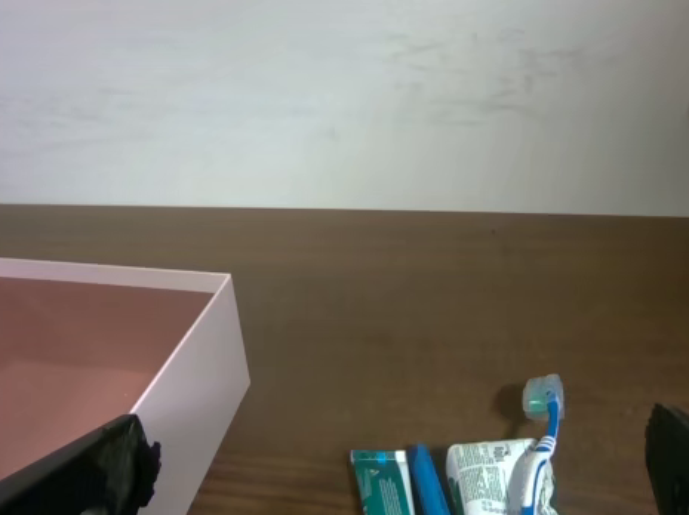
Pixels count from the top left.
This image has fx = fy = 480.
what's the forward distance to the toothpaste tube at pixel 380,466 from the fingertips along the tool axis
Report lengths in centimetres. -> It's 13.1 cm.
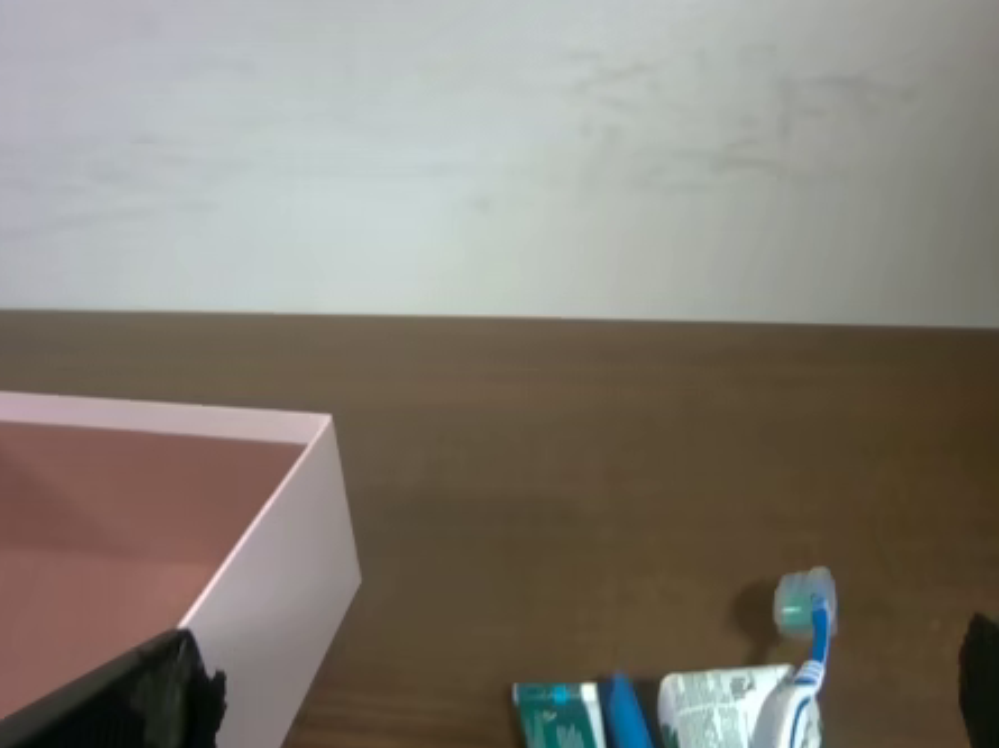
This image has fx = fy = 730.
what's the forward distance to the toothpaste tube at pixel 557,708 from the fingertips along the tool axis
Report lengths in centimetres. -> It's 13.1 cm.
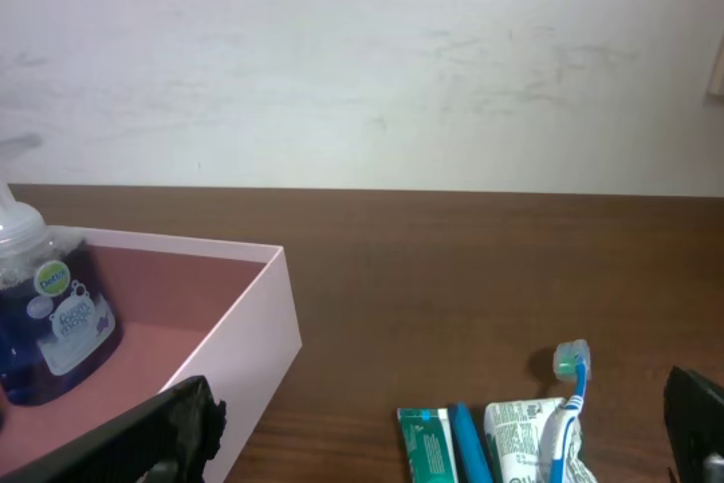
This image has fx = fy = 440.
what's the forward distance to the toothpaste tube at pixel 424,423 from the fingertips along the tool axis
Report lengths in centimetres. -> It's 13.1 cm.
